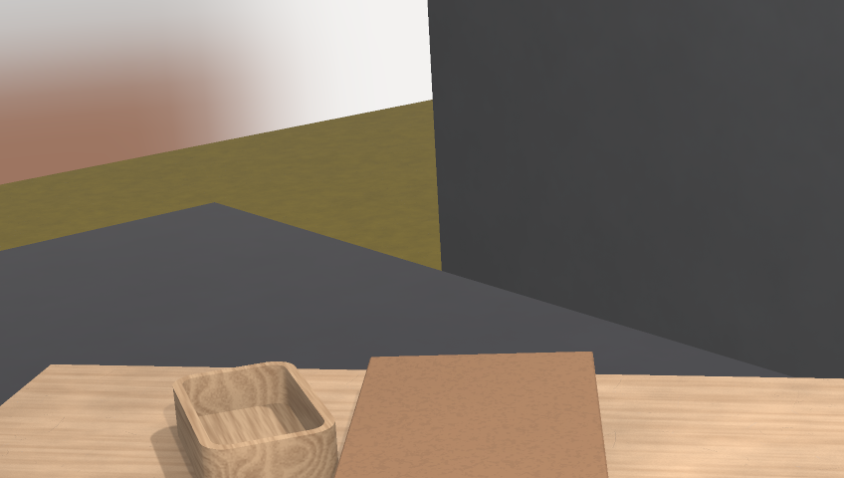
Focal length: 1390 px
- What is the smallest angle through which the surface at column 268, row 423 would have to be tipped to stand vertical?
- 90 degrees
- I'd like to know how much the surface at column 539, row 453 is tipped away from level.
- 0 degrees
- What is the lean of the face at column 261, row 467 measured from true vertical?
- 0 degrees
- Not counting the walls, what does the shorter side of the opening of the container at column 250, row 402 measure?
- 6 cm
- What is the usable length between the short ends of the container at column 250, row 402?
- 10 cm
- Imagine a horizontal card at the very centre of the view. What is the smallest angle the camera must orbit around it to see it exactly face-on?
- 74 degrees
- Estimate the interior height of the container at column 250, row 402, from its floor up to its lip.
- 2 cm
